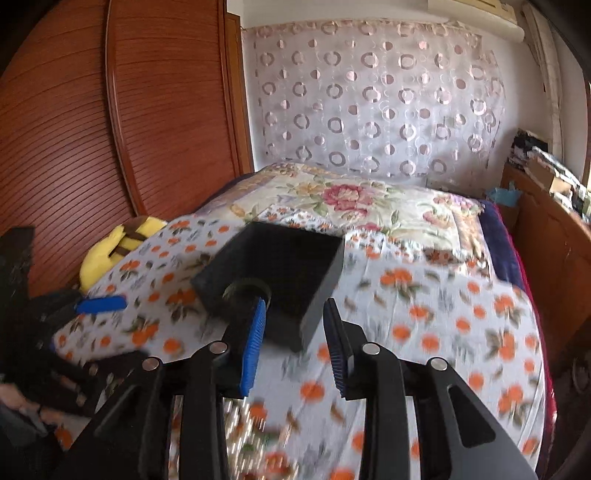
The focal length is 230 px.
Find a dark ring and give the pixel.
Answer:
[246,291]

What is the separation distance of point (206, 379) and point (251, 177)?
133.3 centimetres

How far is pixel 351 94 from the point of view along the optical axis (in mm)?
1558

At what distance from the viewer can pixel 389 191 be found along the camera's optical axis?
112.0 cm

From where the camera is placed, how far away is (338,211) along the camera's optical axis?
3.243 ft

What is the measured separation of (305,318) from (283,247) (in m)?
0.13

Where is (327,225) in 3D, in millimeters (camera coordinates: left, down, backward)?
(-131, -92, -888)

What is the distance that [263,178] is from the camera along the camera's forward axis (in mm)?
1245

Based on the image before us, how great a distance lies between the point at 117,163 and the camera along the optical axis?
0.65 metres

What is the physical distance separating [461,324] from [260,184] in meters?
1.14

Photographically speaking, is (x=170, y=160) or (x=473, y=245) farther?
(x=170, y=160)

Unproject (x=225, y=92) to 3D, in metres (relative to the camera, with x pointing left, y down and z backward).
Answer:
(0.390, -0.886, -1.022)

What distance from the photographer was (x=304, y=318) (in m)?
0.17

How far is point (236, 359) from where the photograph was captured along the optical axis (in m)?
0.07

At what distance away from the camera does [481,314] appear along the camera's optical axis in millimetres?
200

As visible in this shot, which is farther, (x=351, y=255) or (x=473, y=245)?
(x=473, y=245)

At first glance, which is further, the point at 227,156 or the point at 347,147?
the point at 347,147

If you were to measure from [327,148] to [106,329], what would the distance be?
2.10 metres
